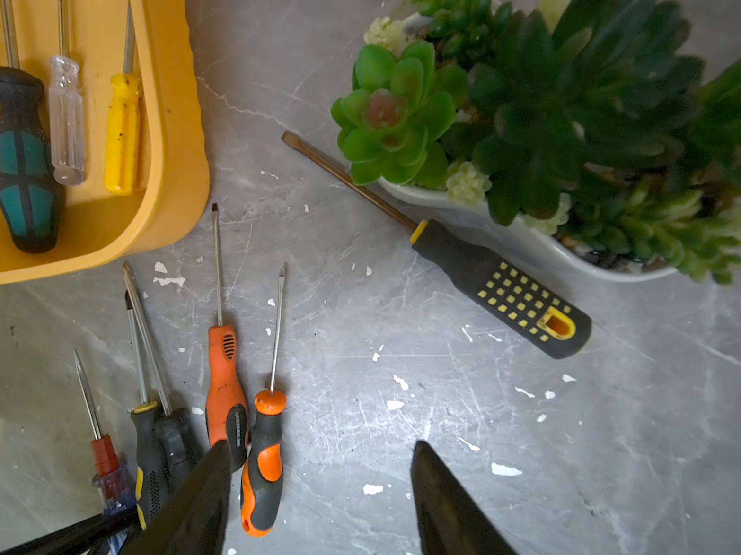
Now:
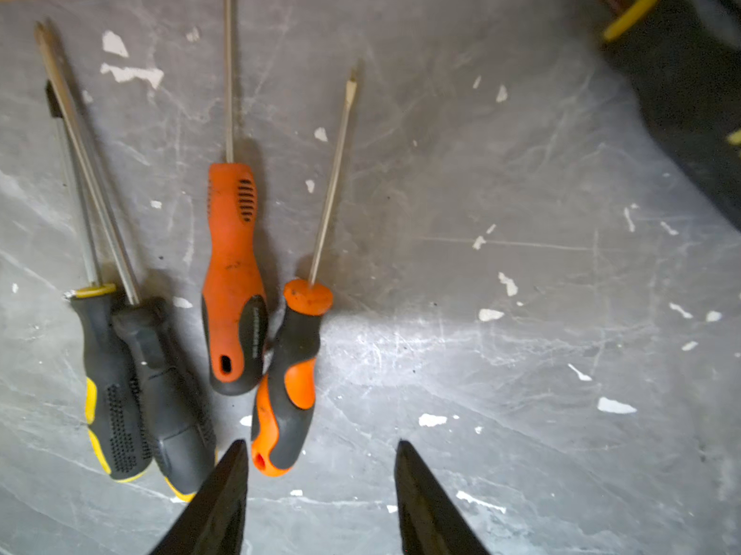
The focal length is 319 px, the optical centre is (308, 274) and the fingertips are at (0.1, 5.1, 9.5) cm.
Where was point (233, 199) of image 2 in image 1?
[221, 347]
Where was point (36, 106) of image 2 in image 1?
[119, 302]
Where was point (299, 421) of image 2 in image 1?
[270, 491]
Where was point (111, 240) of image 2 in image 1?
[155, 374]
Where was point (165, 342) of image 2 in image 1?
[185, 438]
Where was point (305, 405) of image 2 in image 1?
[273, 478]
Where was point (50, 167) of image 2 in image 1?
[124, 334]
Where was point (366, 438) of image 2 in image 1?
[327, 507]
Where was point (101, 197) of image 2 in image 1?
[150, 349]
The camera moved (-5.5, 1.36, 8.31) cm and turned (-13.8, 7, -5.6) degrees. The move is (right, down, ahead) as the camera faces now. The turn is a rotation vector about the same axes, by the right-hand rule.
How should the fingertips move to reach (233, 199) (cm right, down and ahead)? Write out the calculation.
In image 1: (221, 347)
Lens distortion: small, but non-square pixels can throw off triangulation
Depth ≈ 12.1 cm
Right of the camera ≈ -2.8 cm
Down from the camera ≈ -2.6 cm
Offset = (right, down, depth) - fingertips = (-2.8, -2.6, 12.1) - (0.1, 5.1, 9.5) = (-2.9, -7.7, 2.6) cm
If I closed now, would that point be between the fingertips? no
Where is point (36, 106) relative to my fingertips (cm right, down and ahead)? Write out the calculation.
In image 1: (119, 302)
Lens distortion: small, but non-square pixels can throw off triangulation
Depth ≈ 13.0 cm
Right of the camera ≈ -11.2 cm
Down from the camera ≈ -6.4 cm
Offset = (right, down, depth) - fingertips = (-11.2, -6.4, 13.0) - (0.1, 5.1, 9.5) = (-11.3, -11.5, 3.5) cm
If I closed now, would that point be between the fingertips? no
